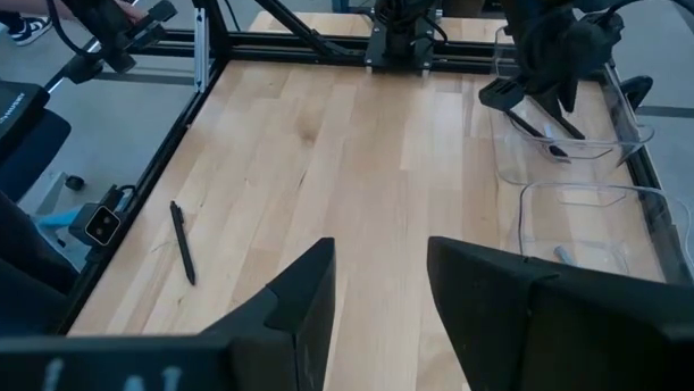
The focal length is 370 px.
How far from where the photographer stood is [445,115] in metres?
0.629

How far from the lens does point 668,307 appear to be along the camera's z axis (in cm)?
4.5

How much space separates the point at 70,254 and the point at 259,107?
4.063 feet

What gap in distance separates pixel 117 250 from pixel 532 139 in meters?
0.647

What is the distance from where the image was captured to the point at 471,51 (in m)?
0.705

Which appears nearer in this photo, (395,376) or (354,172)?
(395,376)

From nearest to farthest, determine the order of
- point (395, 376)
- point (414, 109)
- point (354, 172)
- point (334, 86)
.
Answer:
point (395, 376), point (354, 172), point (414, 109), point (334, 86)

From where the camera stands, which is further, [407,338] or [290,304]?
[407,338]

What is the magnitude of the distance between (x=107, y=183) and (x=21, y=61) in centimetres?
140.1

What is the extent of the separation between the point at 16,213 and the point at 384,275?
110.9cm

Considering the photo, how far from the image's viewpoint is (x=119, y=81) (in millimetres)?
2151

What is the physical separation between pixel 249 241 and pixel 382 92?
1.179 feet

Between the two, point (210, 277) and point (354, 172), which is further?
point (354, 172)

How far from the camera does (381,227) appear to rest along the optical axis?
0.511 m

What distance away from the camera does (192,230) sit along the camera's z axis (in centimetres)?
53.0

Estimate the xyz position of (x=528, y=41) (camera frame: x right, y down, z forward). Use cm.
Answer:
(21.8, -18.4, 43.2)

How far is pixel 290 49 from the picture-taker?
74.3 centimetres

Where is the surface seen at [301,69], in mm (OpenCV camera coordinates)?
(-90, -249, 729)

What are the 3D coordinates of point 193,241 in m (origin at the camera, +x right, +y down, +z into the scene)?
(-0.215, 0.065, 0.520)

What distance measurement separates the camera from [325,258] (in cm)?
9.0

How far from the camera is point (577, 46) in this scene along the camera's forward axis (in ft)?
1.303

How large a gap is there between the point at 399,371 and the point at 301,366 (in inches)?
15.22

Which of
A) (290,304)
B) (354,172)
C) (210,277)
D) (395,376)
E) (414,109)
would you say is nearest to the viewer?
(290,304)
